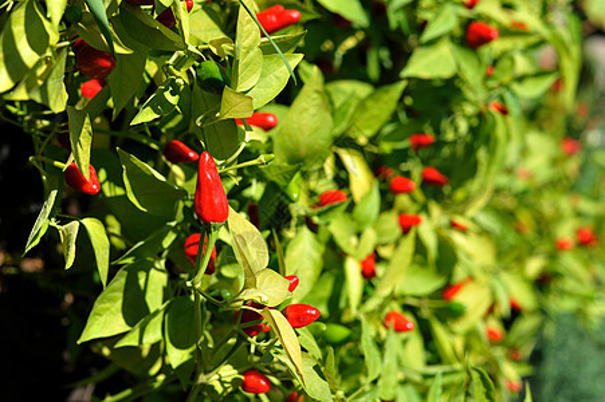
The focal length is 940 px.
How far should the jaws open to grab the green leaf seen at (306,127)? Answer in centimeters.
Approx. 2.5 cm.
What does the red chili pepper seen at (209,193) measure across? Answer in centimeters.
Approx. 1.2 cm.
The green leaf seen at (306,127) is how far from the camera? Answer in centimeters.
Approx. 46.4 cm.
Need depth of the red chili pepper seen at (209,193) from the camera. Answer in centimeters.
Approx. 38.0 cm.
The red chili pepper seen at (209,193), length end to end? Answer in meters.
Approx. 0.029 m.
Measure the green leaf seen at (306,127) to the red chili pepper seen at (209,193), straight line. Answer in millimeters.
Approx. 98 mm.
